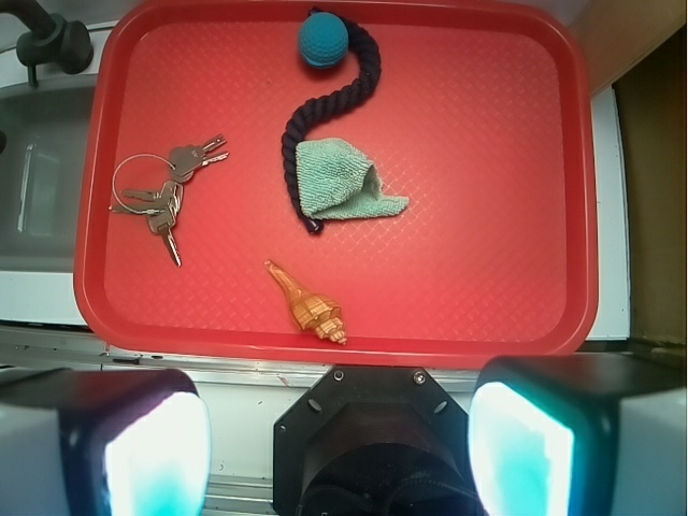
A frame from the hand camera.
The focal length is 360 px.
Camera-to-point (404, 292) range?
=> 28.2 cm.
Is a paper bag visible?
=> No.
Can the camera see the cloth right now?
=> Yes.
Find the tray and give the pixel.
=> (516, 215)
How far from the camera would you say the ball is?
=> 27.0 cm.
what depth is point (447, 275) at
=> 28.2 cm.
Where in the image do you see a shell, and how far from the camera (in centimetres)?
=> (310, 307), 26.5 cm
